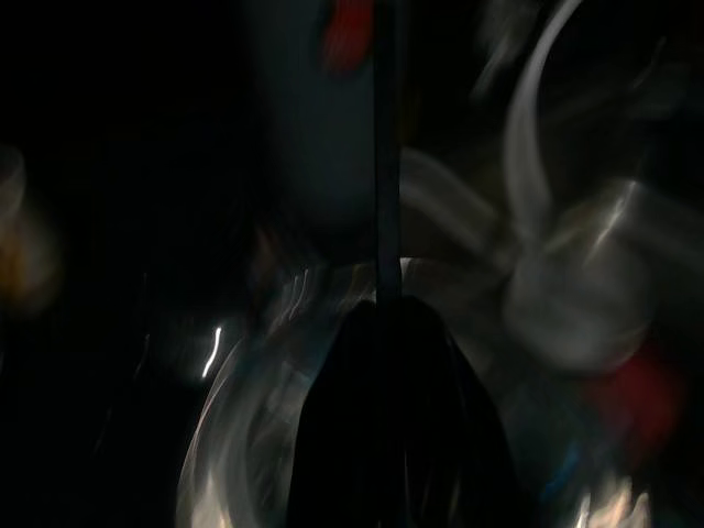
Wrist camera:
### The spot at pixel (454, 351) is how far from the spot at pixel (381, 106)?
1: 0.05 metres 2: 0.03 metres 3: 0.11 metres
1

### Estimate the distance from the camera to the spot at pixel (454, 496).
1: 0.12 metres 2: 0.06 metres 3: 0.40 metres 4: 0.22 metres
2

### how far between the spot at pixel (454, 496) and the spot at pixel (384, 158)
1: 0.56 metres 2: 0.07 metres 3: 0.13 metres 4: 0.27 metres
2

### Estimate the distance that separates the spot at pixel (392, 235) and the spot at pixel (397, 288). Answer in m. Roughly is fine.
0.01 metres

